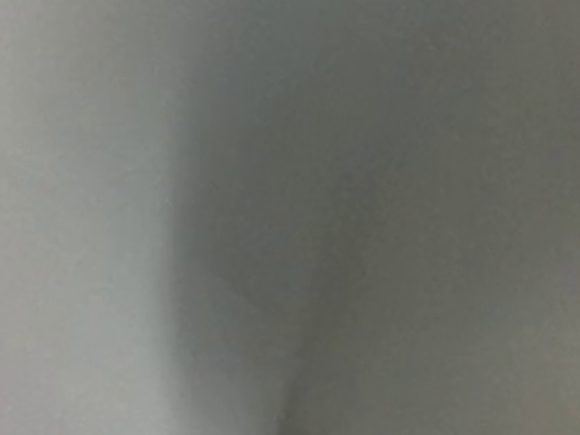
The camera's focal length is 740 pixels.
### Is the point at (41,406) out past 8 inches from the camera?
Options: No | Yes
No

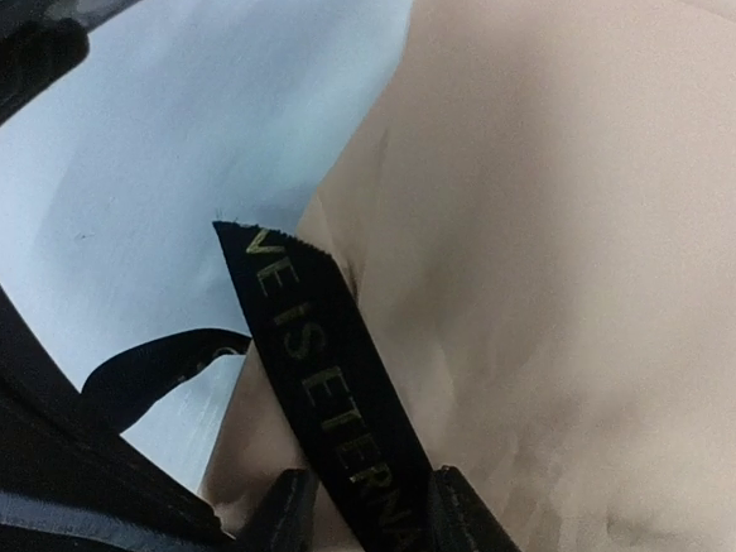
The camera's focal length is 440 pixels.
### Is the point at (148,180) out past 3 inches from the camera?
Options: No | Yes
Yes

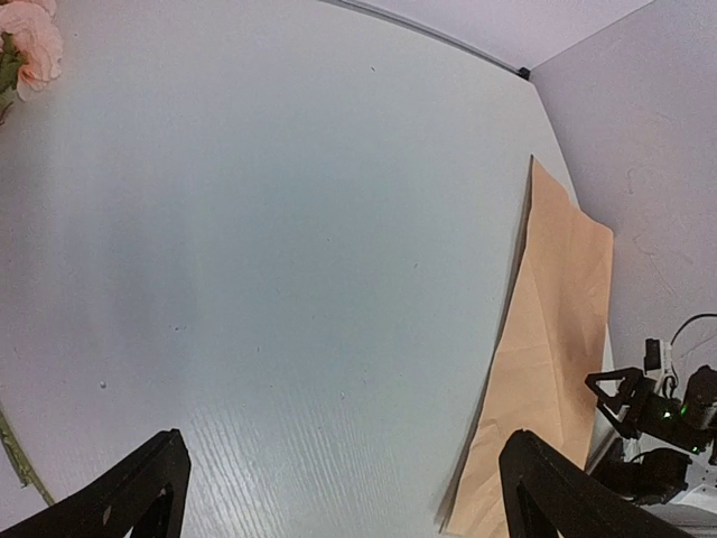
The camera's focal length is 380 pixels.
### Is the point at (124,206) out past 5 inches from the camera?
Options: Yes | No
Yes

